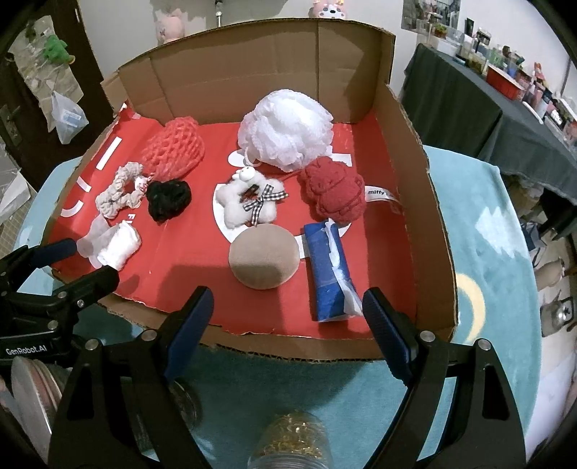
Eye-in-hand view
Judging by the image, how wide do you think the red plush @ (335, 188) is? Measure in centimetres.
4.2 cm wide.

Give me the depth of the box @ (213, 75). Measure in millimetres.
That's 214 mm.

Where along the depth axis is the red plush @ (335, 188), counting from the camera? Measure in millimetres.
Estimated at 166 mm.

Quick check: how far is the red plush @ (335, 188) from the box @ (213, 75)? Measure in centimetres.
approx 20.8 cm

